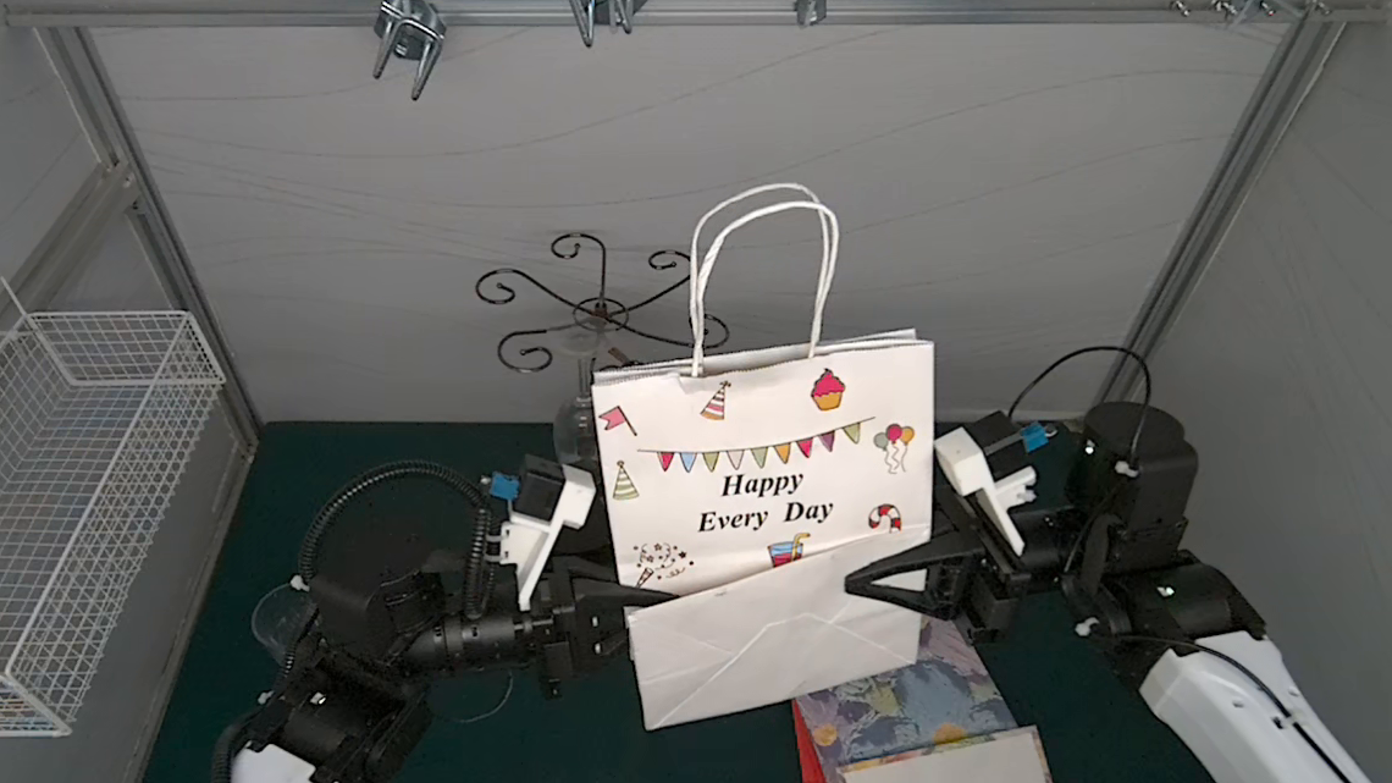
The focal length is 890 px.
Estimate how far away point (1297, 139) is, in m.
0.916
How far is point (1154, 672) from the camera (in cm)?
53.3
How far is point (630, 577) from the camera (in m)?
0.601
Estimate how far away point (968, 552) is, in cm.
58.7
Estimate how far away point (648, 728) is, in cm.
65.2
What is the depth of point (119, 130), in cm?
91.7
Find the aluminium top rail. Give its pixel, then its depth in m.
(625, 4), 0.743 m
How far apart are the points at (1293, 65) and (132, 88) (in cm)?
115.4
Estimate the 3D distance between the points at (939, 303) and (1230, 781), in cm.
73.4
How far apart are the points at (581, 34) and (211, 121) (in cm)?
46.7
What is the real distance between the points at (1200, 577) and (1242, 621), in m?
0.035
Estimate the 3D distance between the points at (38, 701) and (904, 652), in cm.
58.7
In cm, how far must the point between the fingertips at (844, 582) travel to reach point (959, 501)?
9.7
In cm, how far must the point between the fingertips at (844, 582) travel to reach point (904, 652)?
10.0
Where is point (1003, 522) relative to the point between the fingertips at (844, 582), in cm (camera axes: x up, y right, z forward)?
4.1, 9.2, -3.8
